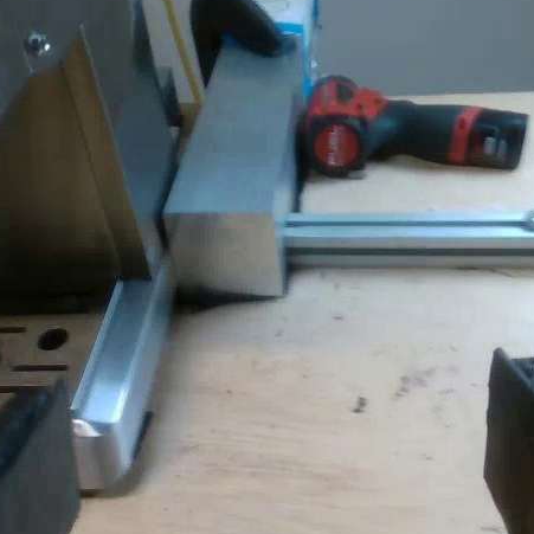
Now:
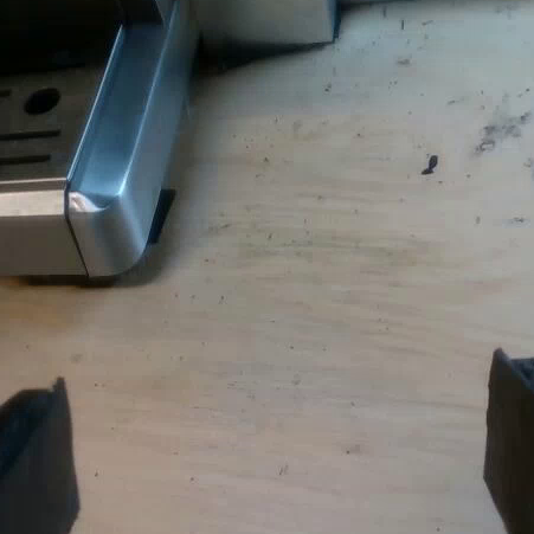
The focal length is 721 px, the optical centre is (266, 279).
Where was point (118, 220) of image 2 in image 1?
[112, 443]
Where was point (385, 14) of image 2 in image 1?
[323, 278]
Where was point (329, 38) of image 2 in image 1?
[280, 294]
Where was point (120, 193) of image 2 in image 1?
[115, 420]
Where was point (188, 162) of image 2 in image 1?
[164, 388]
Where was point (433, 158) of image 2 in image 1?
[362, 399]
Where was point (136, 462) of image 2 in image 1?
out of view
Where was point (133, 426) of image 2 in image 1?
out of view
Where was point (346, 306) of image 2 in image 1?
[292, 523]
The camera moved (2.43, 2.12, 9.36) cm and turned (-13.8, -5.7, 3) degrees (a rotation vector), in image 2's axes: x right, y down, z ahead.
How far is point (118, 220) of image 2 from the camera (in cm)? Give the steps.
Match in image 1: (112, 443)
Lens distortion: small
Without the rotation = (112, 443) rotated by (13.8, 5.7, -3) degrees = (193, 271)
Shift in x = 193 − 118 = 75 px
Pixels from centre = 193 − 266 = -73 px
Depth = (focal length × move right − pixels from centre × move ahead) ÷ shift = (721 × 2.43 − (-73) × 9.36) ÷ 75 = (1752.03 − (-683.28)) ÷ 75 = 2435.31 ÷ 75 = 32.5 cm
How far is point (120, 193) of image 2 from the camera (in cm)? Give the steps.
Match in image 1: (115, 420)
Lens distortion: small
Without the rotation = (115, 420) rotated by (13.8, 5.7, -3) degrees = (194, 249)
Shift in x = 194 − 120 = 74 px
Pixels from centre = 194 − 266 = -72 px
Depth = (focal length × move right − pixels from centre × move ahead) ÷ shift = (721 × 2.43 − (-72) × 9.36) ÷ 74 = (1752.03 − (-673.92)) ÷ 74 = 2425.95 ÷ 74 = 32.8 cm
